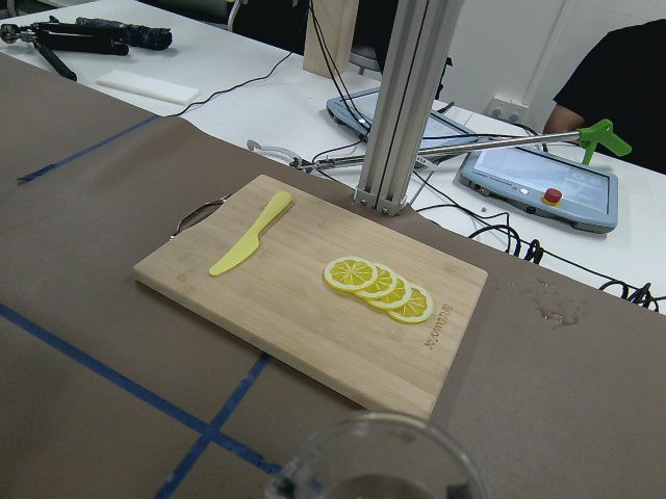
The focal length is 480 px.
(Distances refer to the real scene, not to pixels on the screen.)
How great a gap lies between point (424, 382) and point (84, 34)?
1.160 meters

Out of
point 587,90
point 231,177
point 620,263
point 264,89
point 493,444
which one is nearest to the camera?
point 493,444

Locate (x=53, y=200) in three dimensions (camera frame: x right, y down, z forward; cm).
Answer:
(-34.4, -5.9, 58.9)

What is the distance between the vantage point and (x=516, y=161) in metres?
1.004

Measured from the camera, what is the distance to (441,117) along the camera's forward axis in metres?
1.105

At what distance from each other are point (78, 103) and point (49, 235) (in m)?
0.334

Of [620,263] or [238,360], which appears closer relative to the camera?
[238,360]

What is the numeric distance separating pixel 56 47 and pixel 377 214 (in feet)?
3.173

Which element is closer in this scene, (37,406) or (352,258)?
(37,406)

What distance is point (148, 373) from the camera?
430 mm

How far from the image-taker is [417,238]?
0.624 m

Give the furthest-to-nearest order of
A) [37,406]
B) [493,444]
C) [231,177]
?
1. [231,177]
2. [493,444]
3. [37,406]

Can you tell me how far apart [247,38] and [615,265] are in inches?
44.92

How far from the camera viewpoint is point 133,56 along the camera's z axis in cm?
119.9

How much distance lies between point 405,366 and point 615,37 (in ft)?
3.993

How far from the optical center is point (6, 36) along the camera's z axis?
3.609 feet

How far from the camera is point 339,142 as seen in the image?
1013 millimetres

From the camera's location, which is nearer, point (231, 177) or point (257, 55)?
point (231, 177)

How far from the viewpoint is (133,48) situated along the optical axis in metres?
1.236

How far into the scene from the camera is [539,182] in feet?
3.114

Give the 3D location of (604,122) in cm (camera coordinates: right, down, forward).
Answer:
(57.1, -26.6, 101.6)

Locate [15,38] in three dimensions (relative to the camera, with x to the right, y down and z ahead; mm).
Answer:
(-738, -484, 1106)

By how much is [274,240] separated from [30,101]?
0.507 m
